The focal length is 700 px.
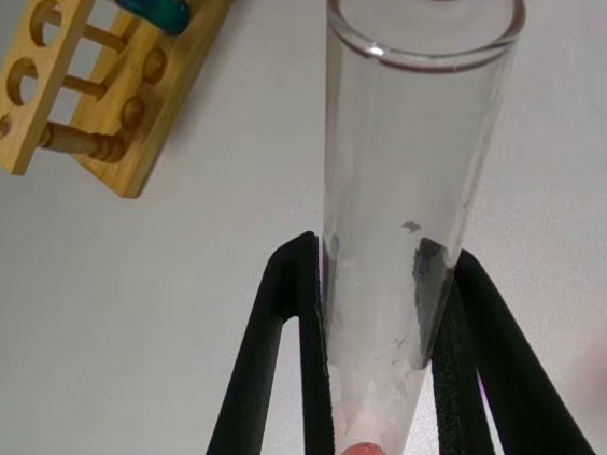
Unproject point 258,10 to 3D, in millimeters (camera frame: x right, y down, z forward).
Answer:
(-23, -114, 378)

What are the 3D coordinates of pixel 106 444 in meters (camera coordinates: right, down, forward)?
(-0.120, 0.133, 0.417)

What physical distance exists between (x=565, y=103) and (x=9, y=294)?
1.231 ft

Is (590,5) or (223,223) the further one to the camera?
(223,223)

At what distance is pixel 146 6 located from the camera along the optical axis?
364 millimetres

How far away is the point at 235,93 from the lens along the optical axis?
1.256ft

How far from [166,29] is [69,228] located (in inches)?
5.75

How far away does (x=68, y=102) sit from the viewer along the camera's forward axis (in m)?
0.46

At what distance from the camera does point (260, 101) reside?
373 mm

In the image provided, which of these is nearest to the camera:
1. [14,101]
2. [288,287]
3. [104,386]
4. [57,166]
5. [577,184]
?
[288,287]

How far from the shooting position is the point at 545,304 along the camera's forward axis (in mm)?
285

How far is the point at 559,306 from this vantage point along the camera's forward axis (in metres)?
0.28

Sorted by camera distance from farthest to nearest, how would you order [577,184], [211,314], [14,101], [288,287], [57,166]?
1. [57,166]
2. [211,314]
3. [14,101]
4. [577,184]
5. [288,287]

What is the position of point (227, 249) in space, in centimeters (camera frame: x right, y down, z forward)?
(-4.1, 1.2, 37.8)

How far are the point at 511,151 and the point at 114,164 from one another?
0.745 feet

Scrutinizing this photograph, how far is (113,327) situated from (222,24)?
0.616 feet

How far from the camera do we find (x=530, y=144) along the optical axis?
0.969 ft

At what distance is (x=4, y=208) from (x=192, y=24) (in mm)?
203

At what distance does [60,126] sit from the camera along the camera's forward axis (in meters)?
0.37

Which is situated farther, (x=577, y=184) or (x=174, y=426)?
(x=174, y=426)

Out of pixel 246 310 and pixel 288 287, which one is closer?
pixel 288 287

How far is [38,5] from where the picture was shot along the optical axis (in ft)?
1.10

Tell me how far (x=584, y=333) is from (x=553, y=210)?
5.2 centimetres
